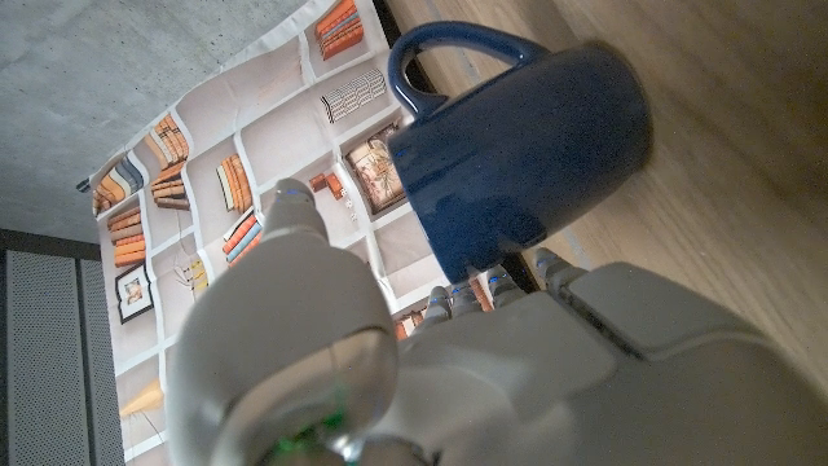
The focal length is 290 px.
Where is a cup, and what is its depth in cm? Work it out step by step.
Position in the image: (519, 143)
Endpoints: (400, 174), (623, 62)
Apparent size = sqrt((623 - 400)^2 + (174 - 62)^2) = 250 px
True size ≈ 10.4 cm
Depth = focal length * true size / apparent size = 290 * 10.4 / 250 = 12.1 cm
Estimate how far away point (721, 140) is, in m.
0.098
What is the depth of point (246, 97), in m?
0.692
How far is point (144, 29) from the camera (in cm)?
75.5
